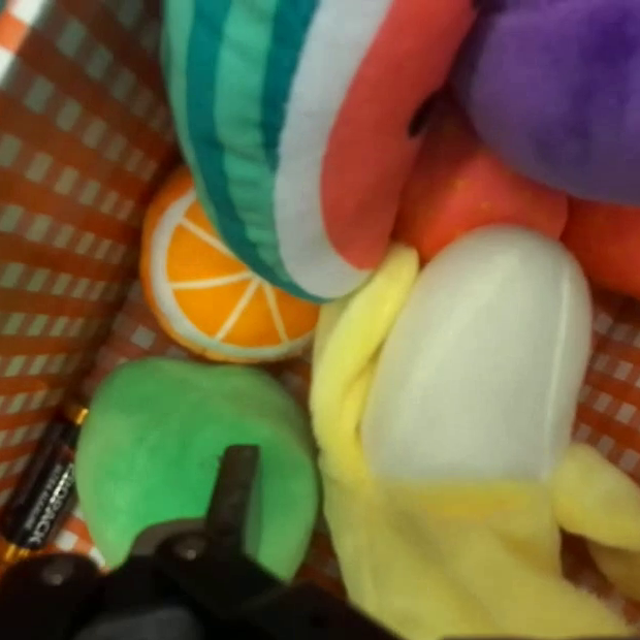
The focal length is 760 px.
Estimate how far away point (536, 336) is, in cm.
15.2
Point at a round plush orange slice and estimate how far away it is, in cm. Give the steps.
Position in the image: (218, 294)
Endpoints: (145, 219), (278, 360)
Size in the image = √((278 - 145)² + (360 - 219)²) = 194 px
Real size ≈ 4.8 cm
Distance from the camera = focal length · real size / size in the image = 760 · 4.8 / 194 = 18.8 cm
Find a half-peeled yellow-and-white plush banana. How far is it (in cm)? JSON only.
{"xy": [472, 433], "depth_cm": 15.4}
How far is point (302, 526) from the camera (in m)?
0.180
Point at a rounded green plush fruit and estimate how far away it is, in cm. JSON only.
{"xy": [194, 444], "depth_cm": 17.0}
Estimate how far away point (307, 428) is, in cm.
18.8
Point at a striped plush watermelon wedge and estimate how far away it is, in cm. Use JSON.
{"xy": [295, 133], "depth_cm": 11.6}
